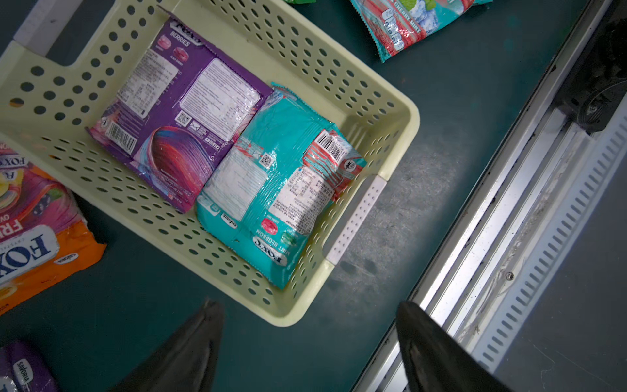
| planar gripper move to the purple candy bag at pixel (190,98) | 0.121 meters to the left and 0.064 meters up. |
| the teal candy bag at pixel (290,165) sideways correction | 0.020 meters to the left. |
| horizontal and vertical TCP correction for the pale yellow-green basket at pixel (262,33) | 0.048 meters to the left and 0.120 meters up. |
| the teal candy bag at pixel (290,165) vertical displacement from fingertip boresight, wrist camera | 0.008 meters up. |
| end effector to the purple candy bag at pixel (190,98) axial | 0.176 meters. |
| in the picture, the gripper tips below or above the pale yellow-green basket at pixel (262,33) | Below. |
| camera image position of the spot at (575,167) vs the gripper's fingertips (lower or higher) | Higher. |
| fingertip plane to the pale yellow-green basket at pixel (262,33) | 0.202 meters. |
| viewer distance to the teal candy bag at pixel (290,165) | 0.223 meters. |
